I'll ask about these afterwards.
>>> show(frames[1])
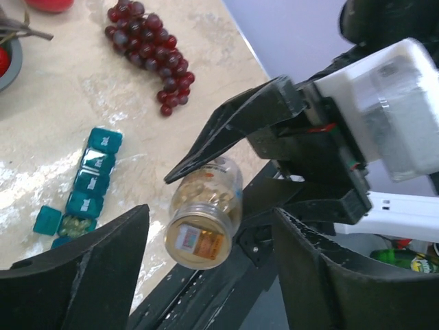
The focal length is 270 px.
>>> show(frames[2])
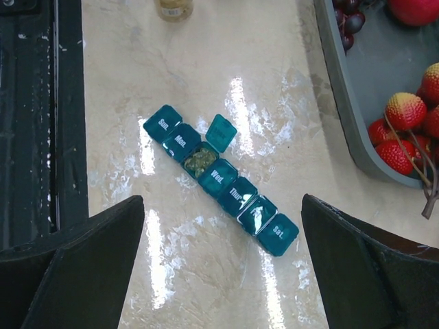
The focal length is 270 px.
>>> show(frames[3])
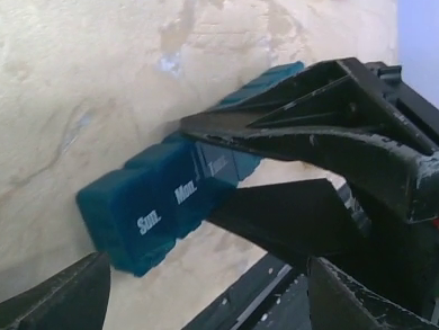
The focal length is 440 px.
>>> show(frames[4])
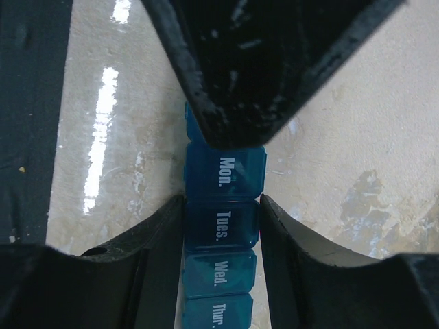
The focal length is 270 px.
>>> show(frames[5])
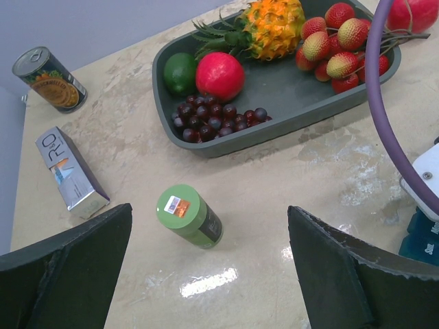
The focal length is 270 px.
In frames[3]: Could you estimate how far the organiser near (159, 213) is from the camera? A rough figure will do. 18 cm, roughly.
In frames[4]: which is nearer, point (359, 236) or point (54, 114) Looks like point (54, 114).
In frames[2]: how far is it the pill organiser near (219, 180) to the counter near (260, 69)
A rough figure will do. Approximately 16 cm.
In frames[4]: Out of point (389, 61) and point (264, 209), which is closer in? Point (264, 209) is nearer.
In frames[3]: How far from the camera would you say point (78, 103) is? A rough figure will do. The depth is 18 cm.
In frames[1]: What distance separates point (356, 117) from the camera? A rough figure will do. It's about 14 cm away.
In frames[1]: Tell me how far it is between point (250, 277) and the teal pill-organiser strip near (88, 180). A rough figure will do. 31 cm or so.
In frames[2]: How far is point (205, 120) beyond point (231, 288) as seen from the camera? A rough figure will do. 4 cm more distance.
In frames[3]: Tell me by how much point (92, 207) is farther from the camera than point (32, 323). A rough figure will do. About 8 cm further away.
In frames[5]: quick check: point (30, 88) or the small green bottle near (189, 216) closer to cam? I'd say the small green bottle near (189, 216).
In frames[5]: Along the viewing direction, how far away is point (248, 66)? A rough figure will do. Depth: 49 cm.
